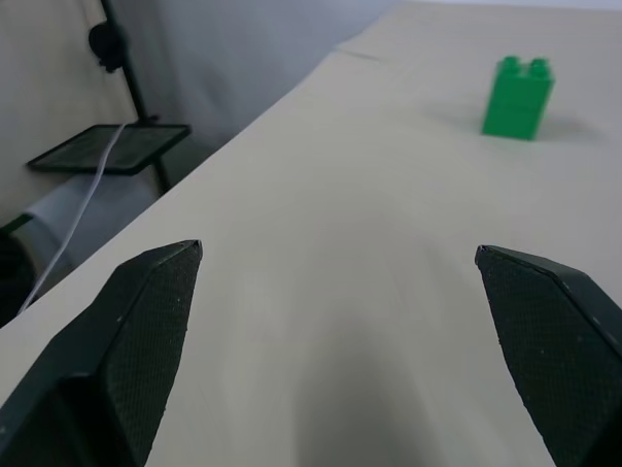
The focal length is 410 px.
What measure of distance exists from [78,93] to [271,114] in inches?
28.03

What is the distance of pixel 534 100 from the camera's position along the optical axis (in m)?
0.242

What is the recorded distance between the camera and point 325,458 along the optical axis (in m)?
0.113

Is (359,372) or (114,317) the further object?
(359,372)

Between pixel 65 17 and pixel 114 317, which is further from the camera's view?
pixel 65 17

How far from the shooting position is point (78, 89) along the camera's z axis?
0.828 meters

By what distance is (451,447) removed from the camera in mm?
111

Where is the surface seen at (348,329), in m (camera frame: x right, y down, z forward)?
(0.013, 0.034, 0.146)

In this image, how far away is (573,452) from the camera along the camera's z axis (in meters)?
0.065

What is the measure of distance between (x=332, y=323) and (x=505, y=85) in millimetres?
192

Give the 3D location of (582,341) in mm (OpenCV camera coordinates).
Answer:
(45, 18, 66)

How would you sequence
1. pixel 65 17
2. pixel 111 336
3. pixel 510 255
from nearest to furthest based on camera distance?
pixel 111 336
pixel 510 255
pixel 65 17

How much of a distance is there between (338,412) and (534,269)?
0.076 m

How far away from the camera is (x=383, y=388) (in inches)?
5.06

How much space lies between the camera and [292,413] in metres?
0.124

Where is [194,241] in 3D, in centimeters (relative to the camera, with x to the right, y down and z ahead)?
(-2.9, 0.2, 10.1)

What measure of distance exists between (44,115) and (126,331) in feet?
3.012

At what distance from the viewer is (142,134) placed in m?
0.848

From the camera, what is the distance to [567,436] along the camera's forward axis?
67 millimetres

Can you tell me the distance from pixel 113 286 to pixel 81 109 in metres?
0.925

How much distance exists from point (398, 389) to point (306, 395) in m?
0.029

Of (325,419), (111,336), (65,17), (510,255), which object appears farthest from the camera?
(65,17)
